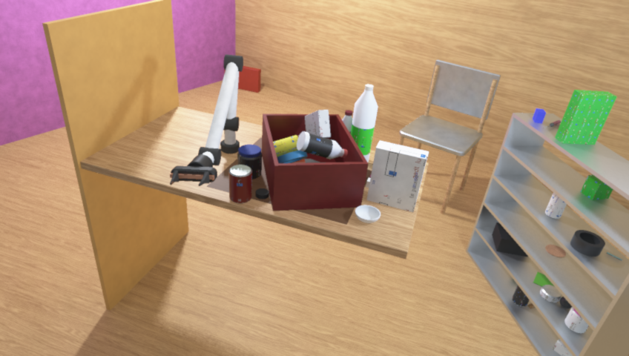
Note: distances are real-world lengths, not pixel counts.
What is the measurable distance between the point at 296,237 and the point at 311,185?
1166 millimetres

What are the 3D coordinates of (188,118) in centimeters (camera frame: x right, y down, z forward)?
(-57.0, -27.1, 198.0)

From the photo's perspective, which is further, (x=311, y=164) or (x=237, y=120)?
(x=237, y=120)

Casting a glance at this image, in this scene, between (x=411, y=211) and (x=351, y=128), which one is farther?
(x=351, y=128)

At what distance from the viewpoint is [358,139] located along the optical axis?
5.541 ft

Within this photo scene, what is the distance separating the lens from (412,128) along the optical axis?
112.43 inches

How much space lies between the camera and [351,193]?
144.4 cm

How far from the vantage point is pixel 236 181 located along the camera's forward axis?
139.0cm

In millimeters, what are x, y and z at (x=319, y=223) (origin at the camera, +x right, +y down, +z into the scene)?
(15, 145, 1383)

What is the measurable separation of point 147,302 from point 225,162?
0.84 m

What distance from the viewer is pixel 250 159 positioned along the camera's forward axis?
1.52m

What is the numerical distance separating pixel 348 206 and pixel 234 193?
15.01 inches

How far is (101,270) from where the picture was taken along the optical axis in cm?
183.7

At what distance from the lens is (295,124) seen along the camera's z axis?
5.585 ft

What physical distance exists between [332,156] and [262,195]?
274mm

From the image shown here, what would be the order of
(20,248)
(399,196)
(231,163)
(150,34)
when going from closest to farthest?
(399,196) < (231,163) < (150,34) < (20,248)

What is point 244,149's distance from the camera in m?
1.55
